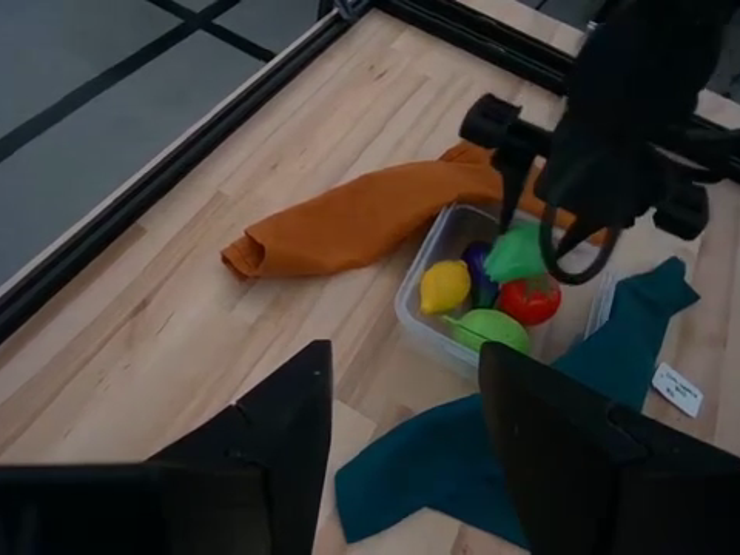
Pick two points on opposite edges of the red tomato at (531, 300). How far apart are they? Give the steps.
Physical size ≈ 5.7 cm
Edges: (498, 308), (560, 295)
Apparent size = √((560 − 498)² + (308 − 295)²) = 63 px
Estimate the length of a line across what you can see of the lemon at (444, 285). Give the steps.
Physical size ≈ 4.5 cm
Edges: (444, 261), (444, 310)
Apparent size = 310 − 261 = 49 px
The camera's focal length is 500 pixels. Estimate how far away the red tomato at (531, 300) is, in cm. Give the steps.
Distance = focal length × physical size ÷ apparent size = 500 × 5.7 ÷ 63 = 45.2 cm
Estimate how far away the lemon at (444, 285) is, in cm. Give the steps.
Distance = focal length × physical size ÷ apparent size = 500 × 4.5 ÷ 49 = 45.9 cm
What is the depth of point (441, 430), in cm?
37.9
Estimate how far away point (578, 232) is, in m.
0.392
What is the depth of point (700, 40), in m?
0.251
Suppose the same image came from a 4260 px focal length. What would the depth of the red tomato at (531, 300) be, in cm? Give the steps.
Distance = focal length × physical size ÷ apparent size = 4260 × 5.7 ÷ 63 = 385.4 cm
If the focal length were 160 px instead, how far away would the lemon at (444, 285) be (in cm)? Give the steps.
Distance = focal length × physical size ÷ apparent size = 160 × 4.5 ÷ 49 = 14.7 cm
